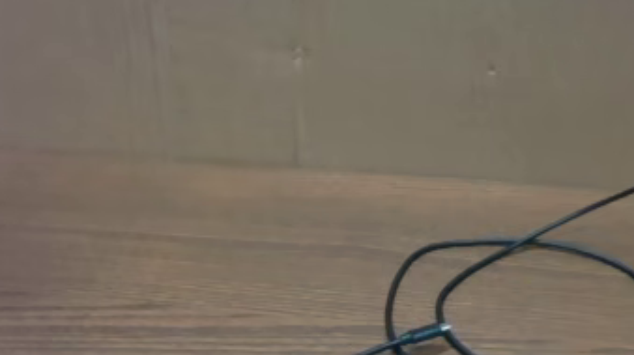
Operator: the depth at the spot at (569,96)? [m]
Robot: 0.566 m
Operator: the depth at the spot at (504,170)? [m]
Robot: 0.609 m
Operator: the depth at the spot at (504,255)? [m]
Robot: 0.478 m
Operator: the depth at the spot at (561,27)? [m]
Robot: 0.545 m
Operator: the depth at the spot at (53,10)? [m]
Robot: 0.663 m
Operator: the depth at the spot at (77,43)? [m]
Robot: 0.671 m
